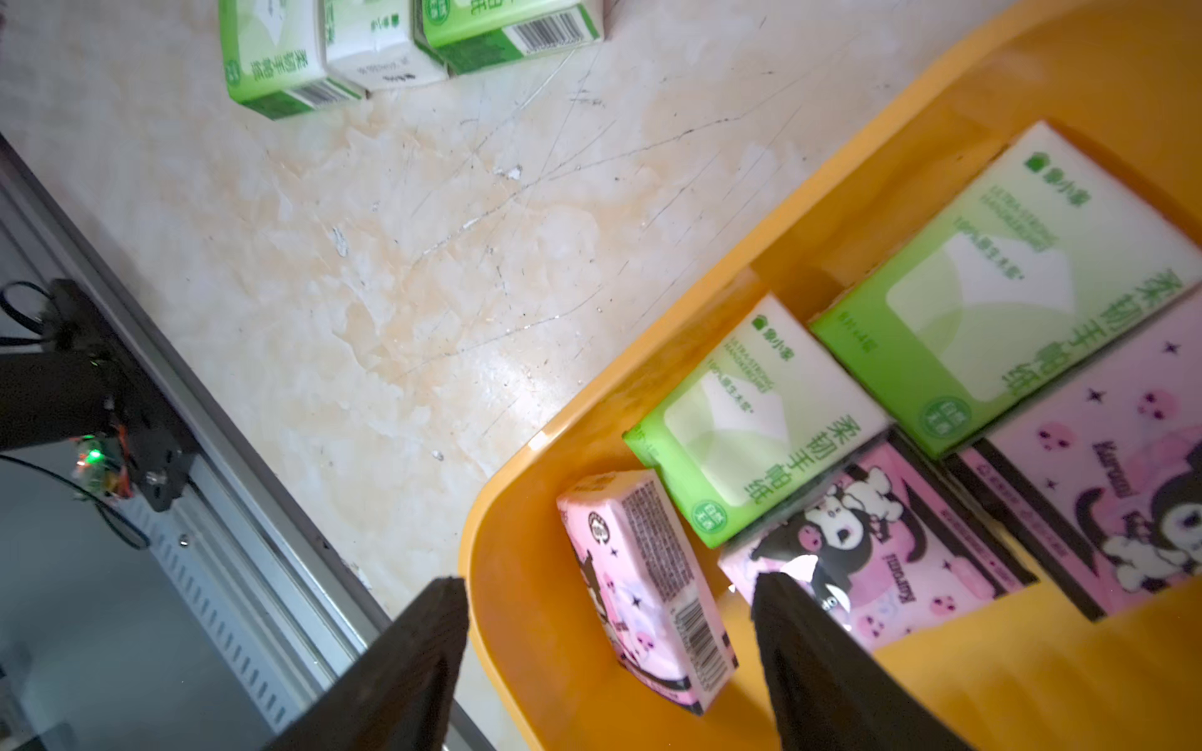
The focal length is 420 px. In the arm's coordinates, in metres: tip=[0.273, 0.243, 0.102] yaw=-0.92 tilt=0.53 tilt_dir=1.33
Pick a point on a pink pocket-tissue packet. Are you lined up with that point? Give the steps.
Pink pocket-tissue packet: at (643, 586)
Going straight down, the gripper lands at: (655, 522)
Offset right in the picture ≈ -0.003 m
Offset up in the picture ≈ -0.018 m
Picture right, in the arm's axes = (cos(yaw), sin(yaw)) = (cos(-0.92), sin(-0.92)) = (0.606, -0.796)
Picture up, in the arm's axes = (-sin(yaw), cos(yaw)) = (0.796, 0.606)
Move = offset right × picture right + offset up × picture up = -0.003 × (0.606, -0.796) + (-0.018) × (0.796, 0.606) = (-0.016, -0.009) m
New position = tip + move = (0.273, 0.243) + (-0.016, -0.009) = (0.257, 0.234) m
Length of the move = √((-0.016)² + (-0.009)²) = 0.018 m
Lined up (within 0.02 m)? 0.018 < 0.02, so yes
